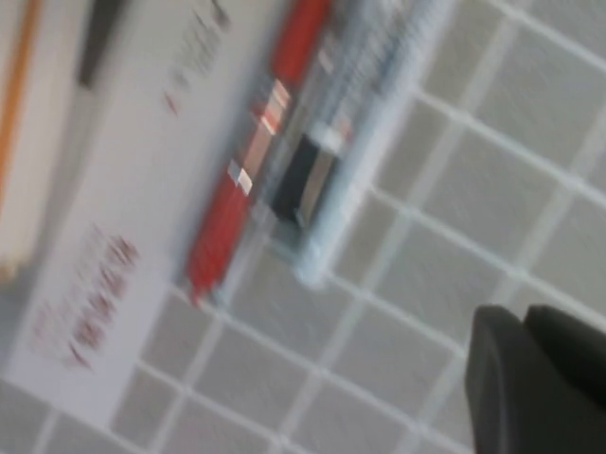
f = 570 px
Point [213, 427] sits 27.0 cm from the camera.
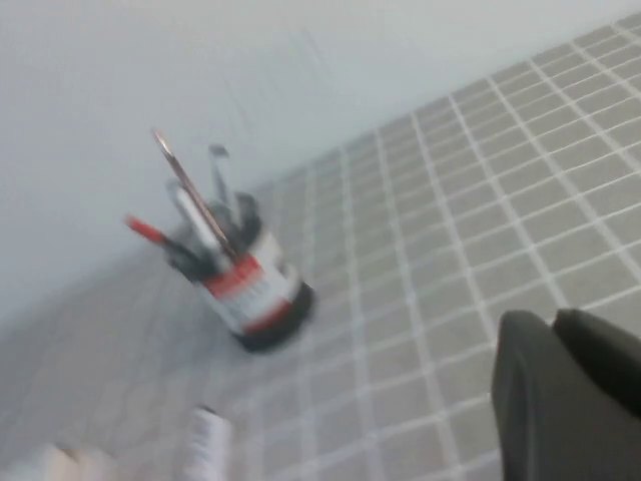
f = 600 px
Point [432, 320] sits 44.1 cm from the camera.
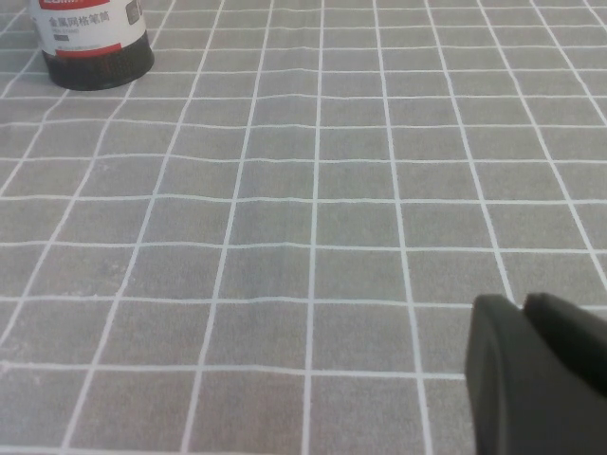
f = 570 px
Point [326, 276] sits 29.9 cm from the camera.
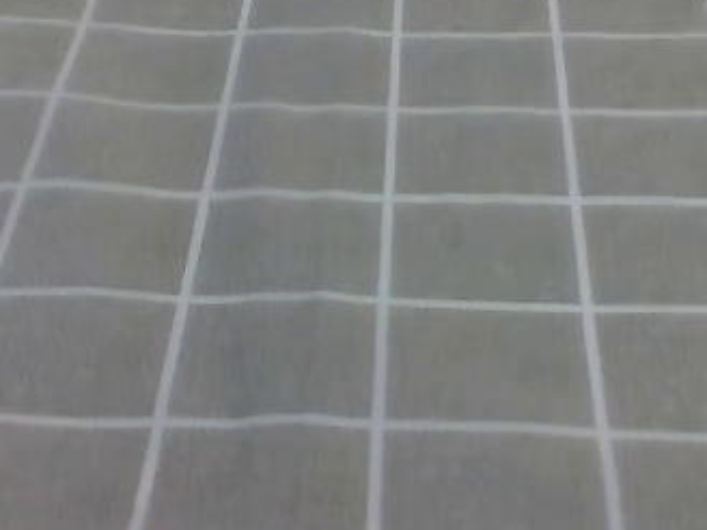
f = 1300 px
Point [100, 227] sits 34.0 cm from the camera.
